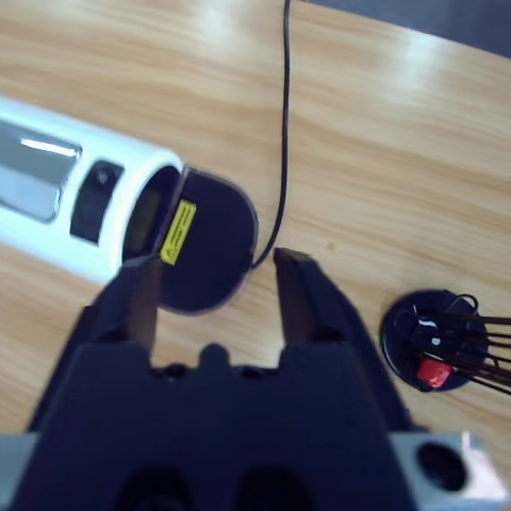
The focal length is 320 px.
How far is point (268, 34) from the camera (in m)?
0.409
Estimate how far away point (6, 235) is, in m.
0.208
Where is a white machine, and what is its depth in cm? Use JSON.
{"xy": [82, 196], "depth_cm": 17.8}
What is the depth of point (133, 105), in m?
0.424
